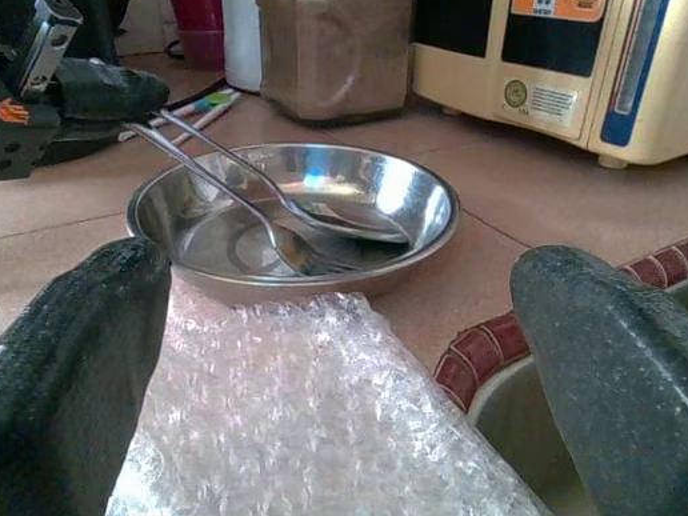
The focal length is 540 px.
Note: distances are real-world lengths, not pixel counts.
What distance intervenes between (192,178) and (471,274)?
156 mm

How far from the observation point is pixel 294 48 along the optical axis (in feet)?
1.38

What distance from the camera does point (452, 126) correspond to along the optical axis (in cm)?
45.6

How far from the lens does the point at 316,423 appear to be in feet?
0.47

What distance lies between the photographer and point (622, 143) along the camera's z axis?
333 millimetres

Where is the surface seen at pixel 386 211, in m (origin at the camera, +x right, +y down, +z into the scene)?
(0.023, -0.026, 0.296)

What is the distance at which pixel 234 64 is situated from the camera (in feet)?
1.78

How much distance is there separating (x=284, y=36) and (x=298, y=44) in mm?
21

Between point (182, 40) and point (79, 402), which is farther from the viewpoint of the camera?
point (182, 40)

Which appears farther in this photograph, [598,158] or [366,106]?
[366,106]

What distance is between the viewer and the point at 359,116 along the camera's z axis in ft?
1.49

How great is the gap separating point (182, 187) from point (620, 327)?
9.70 inches

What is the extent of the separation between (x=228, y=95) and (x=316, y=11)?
15.4 cm

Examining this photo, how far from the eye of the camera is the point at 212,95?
501 mm

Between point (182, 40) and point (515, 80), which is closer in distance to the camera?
point (515, 80)

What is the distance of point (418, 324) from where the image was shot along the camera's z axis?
227 millimetres

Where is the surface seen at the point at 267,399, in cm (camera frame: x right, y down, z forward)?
(-2.2, 4.0, 15.1)

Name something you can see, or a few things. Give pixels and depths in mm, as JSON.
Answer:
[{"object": "fork", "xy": [235, 199], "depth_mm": 283}, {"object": "spoon", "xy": [308, 207], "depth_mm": 300}]
